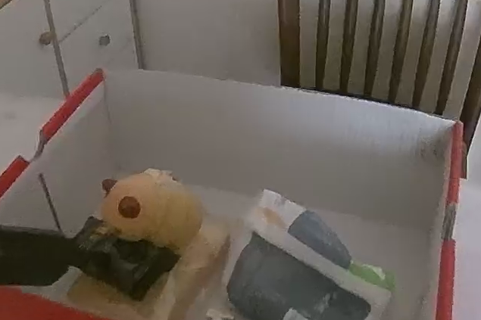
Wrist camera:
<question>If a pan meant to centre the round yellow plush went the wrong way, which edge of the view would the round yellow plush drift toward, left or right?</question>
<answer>left</answer>
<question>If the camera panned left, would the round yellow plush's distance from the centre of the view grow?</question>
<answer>no</answer>
